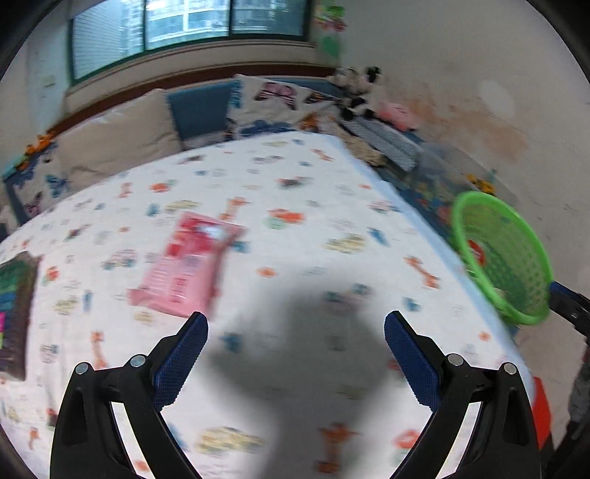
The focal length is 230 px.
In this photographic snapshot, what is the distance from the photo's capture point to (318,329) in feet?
0.631

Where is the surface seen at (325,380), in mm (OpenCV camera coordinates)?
(25, 106, 163)

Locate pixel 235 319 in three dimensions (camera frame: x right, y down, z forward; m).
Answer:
(-0.052, 0.061, 0.192)

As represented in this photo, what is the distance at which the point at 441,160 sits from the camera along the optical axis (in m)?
0.645

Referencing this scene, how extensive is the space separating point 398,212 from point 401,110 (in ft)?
3.231

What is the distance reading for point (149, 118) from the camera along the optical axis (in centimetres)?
70.7

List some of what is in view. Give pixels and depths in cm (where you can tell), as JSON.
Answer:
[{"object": "bed", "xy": [313, 221], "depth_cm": 28.2}, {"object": "green basket", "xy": [516, 258]}, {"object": "dark packet", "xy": [16, 313]}, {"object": "pink snack wrapper", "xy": [191, 269], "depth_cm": 19.1}]

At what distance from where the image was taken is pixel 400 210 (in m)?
0.314

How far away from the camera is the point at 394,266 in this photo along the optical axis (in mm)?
245

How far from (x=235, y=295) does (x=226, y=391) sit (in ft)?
0.297

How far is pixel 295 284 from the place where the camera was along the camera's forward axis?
0.727 ft

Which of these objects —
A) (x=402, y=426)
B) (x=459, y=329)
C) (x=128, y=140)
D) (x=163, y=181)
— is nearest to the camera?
(x=402, y=426)

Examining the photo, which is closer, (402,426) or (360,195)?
(402,426)

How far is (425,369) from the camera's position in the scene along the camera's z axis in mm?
65

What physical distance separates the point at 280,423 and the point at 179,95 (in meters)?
1.208

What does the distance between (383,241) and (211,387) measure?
24.6cm

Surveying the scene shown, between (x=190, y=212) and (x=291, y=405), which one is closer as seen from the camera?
(x=291, y=405)

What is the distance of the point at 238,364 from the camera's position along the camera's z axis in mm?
166
